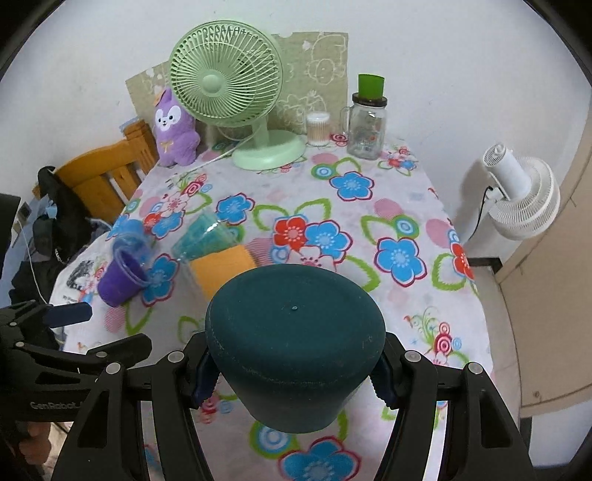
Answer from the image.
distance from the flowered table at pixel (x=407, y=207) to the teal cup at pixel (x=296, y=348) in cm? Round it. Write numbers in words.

Thirty-seven centimetres.

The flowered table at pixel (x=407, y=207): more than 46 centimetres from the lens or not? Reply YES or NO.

NO.

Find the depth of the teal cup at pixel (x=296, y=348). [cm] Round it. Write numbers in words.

Seven centimetres.

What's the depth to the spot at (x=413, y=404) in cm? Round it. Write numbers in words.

Five centimetres.

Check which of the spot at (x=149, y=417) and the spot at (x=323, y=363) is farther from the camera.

The spot at (x=149, y=417).

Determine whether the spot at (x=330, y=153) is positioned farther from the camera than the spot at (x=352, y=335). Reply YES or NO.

YES.

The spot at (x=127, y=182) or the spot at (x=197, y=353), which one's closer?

The spot at (x=197, y=353).

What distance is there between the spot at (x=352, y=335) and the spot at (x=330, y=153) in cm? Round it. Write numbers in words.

Forty-eight centimetres.

